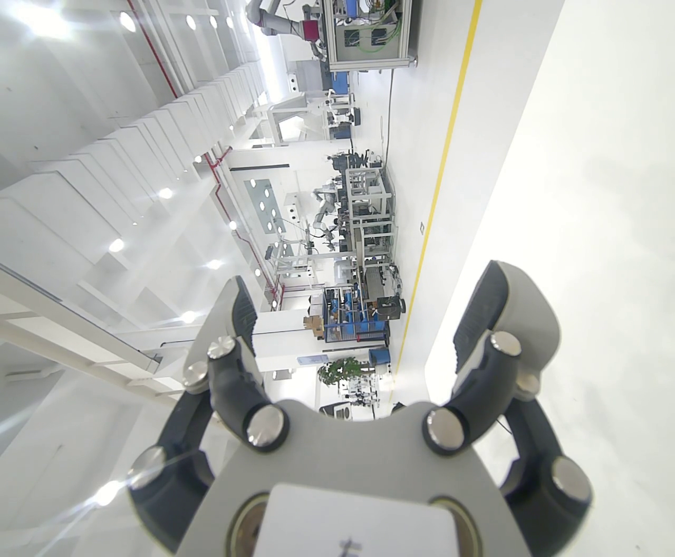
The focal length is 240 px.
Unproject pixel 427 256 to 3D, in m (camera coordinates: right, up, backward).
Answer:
(0.800, 0.053, -2.688)

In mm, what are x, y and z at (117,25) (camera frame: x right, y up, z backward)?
(-3853, 3767, -3715)

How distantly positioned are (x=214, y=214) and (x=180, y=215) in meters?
1.251

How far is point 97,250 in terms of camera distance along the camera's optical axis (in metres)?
3.126

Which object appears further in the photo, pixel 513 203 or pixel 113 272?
pixel 113 272

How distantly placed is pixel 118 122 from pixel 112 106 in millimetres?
217

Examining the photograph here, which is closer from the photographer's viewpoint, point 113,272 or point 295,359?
point 113,272

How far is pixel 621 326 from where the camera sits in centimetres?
20.2

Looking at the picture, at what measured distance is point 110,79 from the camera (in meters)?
3.710

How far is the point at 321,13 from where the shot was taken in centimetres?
220.0

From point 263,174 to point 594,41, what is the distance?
7.019 metres

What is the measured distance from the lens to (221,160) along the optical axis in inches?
223.08

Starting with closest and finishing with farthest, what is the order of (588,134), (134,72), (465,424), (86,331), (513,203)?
(465,424) < (588,134) < (513,203) < (86,331) < (134,72)

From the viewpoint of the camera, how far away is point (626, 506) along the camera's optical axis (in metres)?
0.203

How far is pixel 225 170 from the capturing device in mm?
5897

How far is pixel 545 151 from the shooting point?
265 mm

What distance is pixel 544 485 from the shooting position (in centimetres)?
5.8

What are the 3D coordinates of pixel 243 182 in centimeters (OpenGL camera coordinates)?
(-313.5, 216.0, -644.5)

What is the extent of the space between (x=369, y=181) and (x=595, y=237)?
407.1cm

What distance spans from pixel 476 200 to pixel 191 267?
582.8 cm

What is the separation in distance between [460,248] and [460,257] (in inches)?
2.78

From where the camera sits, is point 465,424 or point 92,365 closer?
point 465,424

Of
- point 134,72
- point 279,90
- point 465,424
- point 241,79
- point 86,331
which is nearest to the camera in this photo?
point 465,424
